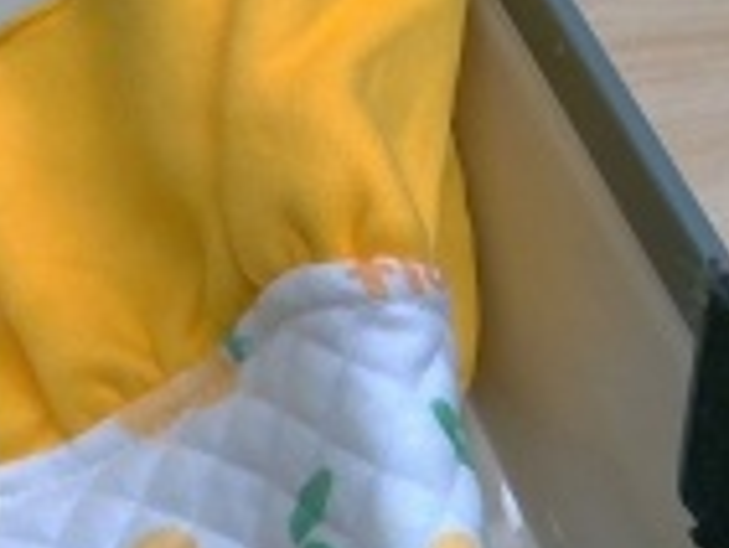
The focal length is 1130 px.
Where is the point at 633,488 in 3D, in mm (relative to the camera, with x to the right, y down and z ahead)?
(45, 37, 198)

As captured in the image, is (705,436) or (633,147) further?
(633,147)

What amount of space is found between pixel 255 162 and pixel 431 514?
55 millimetres

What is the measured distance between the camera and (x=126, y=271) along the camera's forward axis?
0.191 meters

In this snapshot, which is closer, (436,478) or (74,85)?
(436,478)

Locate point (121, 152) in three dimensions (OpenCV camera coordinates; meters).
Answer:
(-0.042, -0.021, 0.189)

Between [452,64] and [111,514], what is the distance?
0.094m

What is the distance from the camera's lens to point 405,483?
149 millimetres

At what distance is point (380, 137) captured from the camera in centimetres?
16.2

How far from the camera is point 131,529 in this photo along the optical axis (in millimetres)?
178

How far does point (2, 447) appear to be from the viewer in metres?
0.189

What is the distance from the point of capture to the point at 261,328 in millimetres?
170

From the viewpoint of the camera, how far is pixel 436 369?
0.157m

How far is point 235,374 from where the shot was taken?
178mm

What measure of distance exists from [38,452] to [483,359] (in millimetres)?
91

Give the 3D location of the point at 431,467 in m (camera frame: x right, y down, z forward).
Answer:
(0.008, 0.026, 0.150)

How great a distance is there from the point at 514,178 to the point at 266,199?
60 mm

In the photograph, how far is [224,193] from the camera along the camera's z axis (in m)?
0.166

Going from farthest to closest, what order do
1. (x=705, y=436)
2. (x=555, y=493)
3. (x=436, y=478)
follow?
(x=555, y=493)
(x=436, y=478)
(x=705, y=436)

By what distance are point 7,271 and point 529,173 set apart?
9.3cm

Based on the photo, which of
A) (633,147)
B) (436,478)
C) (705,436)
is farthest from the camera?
(633,147)

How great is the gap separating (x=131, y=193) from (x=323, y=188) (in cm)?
4.6

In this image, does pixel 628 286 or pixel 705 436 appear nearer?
pixel 705 436
